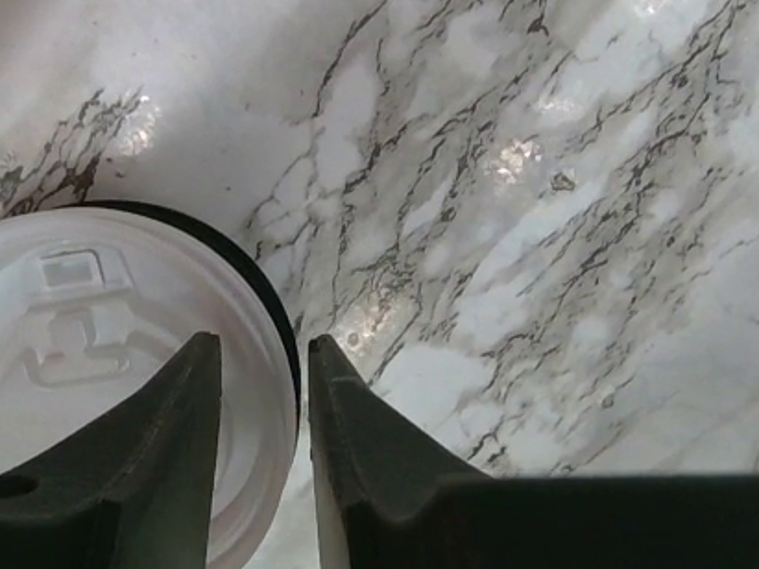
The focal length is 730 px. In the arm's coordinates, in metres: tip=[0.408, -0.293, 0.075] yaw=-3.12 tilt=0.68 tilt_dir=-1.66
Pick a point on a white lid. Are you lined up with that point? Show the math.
White lid: pixel (48, 370)
Going straight down, the gripper lands at: (257, 309)
Offset right in the image ≈ -0.054 m
Offset up in the image ≈ -0.018 m
Image right, in the arm's axes = (cos(yaw), sin(yaw)) = (cos(-3.12), sin(-3.12)) = (-1.000, -0.022)
Image up, in the arm's axes = (-sin(yaw), cos(yaw)) = (0.022, -1.000)
Move = offset right × image right + offset up × image up = -0.054 × (-1.000, -0.022) + (-0.018) × (0.022, -1.000) = (0.054, 0.019) m
New position = tip + move = (0.408, -0.293) + (0.054, 0.019) = (0.462, -0.274) m
Distance to move = √(0.054² + 0.019²) = 0.057 m
Lined up (within 0.02 m)? 0.057 ≥ 0.02, so no
